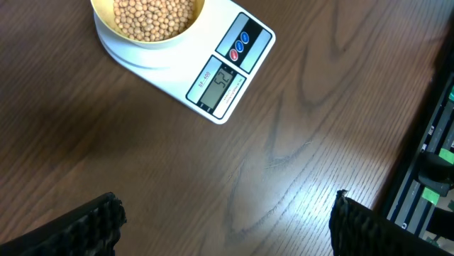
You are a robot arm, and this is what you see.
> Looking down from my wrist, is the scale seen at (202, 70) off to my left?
Yes
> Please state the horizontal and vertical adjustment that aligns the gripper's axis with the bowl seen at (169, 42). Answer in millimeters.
It's 64 mm to the left and 46 mm up in the gripper's frame.
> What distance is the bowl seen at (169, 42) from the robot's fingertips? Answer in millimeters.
About 206 mm from the bowl seen at (169, 42).
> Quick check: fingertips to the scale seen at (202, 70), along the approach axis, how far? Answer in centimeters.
23.0 cm ahead.
